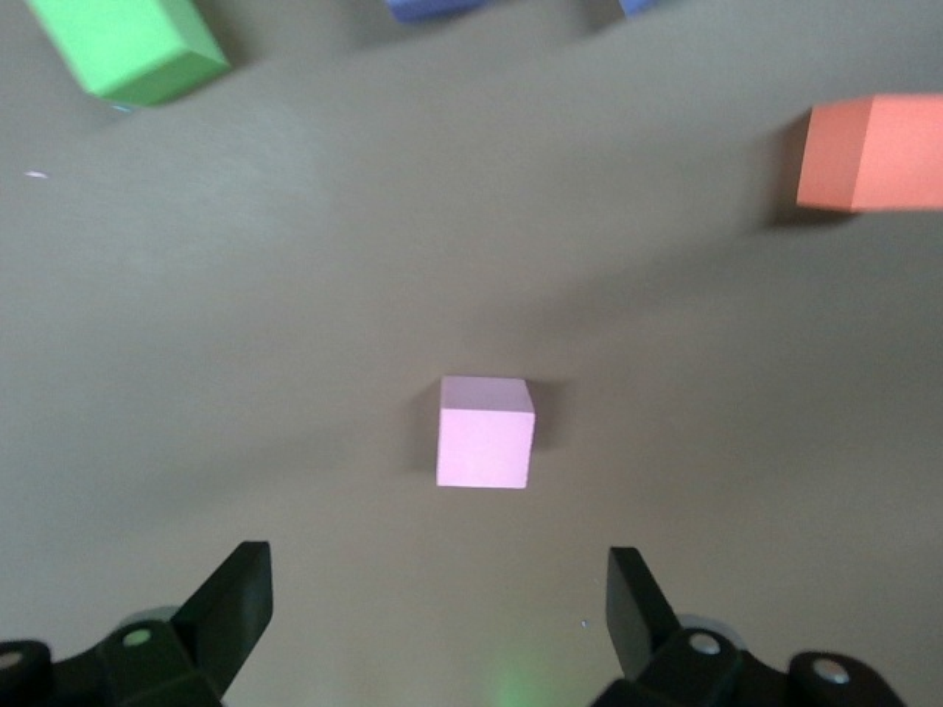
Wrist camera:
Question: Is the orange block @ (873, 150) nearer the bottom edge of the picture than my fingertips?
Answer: no

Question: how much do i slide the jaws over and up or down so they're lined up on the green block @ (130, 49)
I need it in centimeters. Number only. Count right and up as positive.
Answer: (-17.4, 21.5)

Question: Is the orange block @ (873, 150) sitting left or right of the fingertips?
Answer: right

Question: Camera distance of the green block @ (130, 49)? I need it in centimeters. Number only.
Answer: 30.2

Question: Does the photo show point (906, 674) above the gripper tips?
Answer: no

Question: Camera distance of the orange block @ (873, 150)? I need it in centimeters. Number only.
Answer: 32.9

